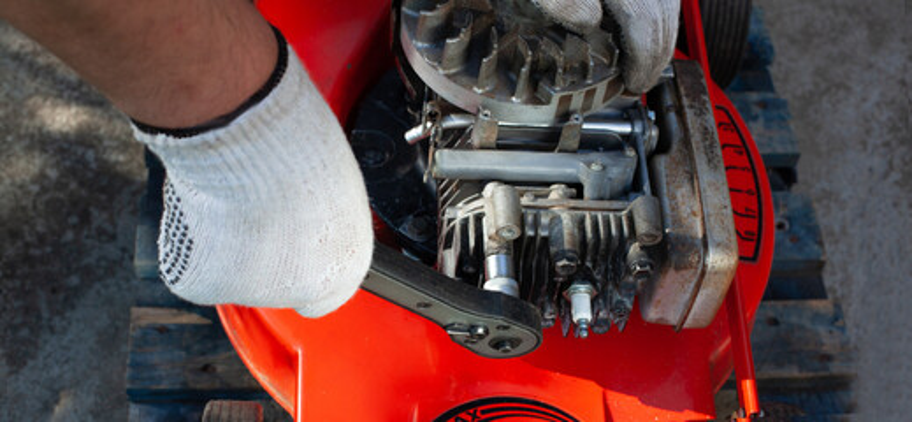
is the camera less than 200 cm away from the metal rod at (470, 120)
yes
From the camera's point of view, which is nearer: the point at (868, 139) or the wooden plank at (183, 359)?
the wooden plank at (183, 359)
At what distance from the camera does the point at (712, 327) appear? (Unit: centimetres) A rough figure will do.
93 cm
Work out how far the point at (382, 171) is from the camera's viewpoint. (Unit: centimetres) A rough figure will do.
97 cm
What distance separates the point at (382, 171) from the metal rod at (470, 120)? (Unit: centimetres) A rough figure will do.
13 cm
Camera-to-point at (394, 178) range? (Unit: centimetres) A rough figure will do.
97 cm
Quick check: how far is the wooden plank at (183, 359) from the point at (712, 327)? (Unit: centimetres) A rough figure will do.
40 cm
